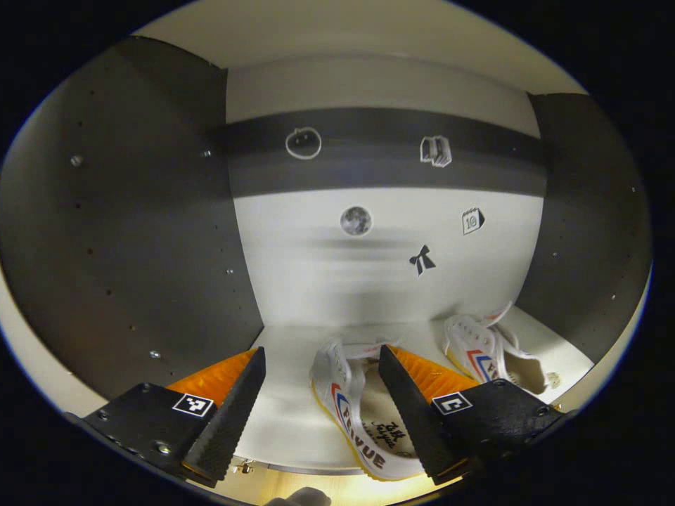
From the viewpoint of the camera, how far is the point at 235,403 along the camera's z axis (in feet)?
0.240

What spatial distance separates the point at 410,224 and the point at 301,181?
14.8cm

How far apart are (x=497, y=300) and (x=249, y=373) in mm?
423

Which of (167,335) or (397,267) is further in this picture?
(397,267)

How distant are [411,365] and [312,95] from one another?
30.7 cm

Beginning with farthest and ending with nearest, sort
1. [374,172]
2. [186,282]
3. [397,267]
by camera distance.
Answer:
[397,267] → [374,172] → [186,282]

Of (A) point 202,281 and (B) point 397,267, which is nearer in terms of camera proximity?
(A) point 202,281

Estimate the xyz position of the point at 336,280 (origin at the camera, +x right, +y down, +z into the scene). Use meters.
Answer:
(-0.001, 0.043, 0.309)

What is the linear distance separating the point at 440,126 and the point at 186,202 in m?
0.301

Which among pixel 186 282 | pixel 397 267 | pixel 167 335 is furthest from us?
pixel 397 267

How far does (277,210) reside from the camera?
0.264m

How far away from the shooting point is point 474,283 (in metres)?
0.319

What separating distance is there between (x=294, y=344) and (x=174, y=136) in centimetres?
33.1

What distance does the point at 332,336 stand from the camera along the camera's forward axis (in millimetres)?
328

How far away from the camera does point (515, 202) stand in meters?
0.259

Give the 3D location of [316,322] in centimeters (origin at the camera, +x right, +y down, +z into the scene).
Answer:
(-3.3, 12.6, 34.4)

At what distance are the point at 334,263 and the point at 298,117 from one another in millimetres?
216

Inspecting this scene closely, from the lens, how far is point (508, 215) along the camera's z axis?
0.268 metres

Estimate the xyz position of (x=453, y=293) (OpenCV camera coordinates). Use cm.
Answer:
(18.9, 7.3, 32.6)

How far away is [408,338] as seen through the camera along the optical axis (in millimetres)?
309

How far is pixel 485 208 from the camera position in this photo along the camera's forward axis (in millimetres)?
265

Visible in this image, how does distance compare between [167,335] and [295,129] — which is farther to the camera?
[295,129]

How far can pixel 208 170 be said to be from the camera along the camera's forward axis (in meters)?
0.200
